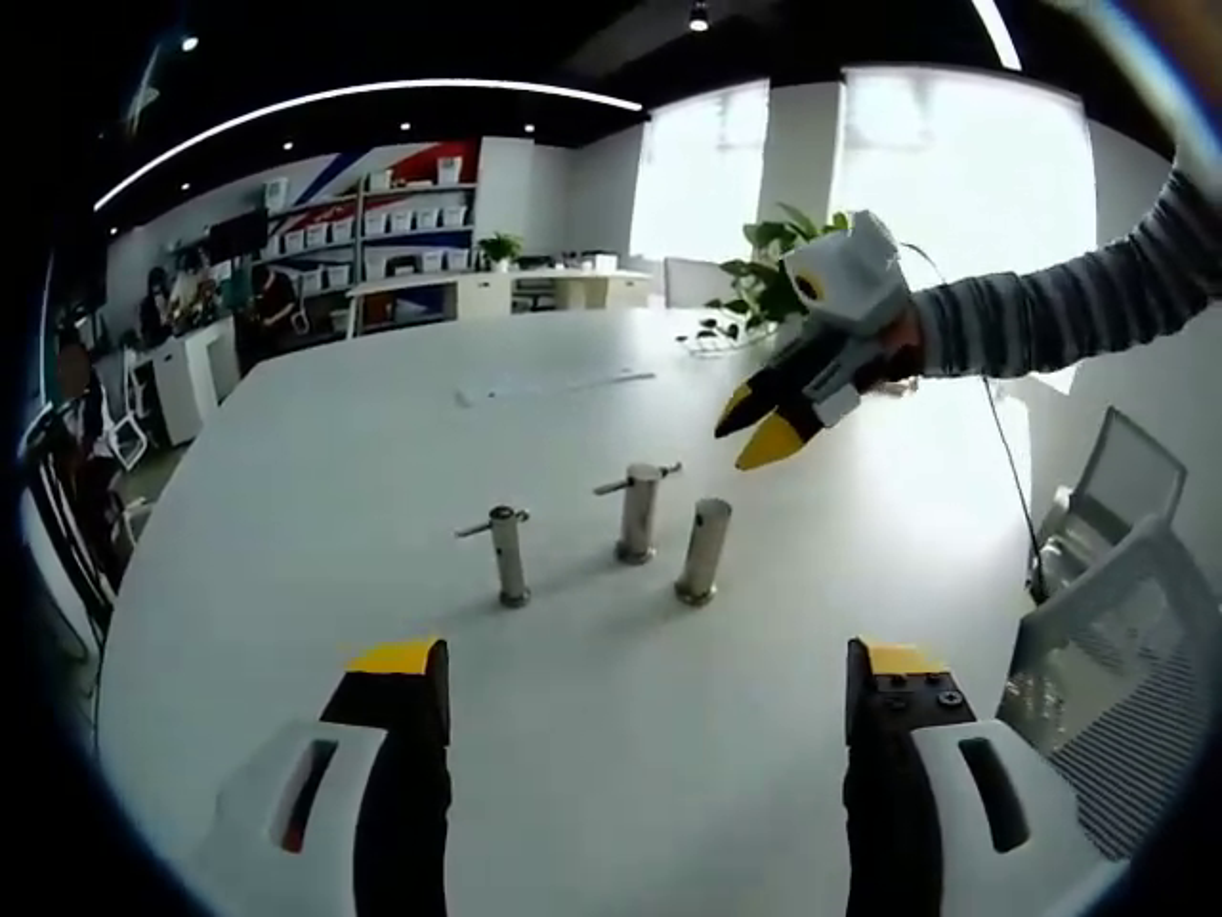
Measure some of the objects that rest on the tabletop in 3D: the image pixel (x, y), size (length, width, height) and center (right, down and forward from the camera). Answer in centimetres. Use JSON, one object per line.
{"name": "metal cylinder", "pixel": [503, 520], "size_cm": [1.7, 1.0, 6.3], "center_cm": [-5.3, 5.5, 20.8]}
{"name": "metal cylinder", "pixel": [695, 585], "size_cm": [2.2, 1.6, 6.4], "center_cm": [5.2, 5.6, 21.9]}

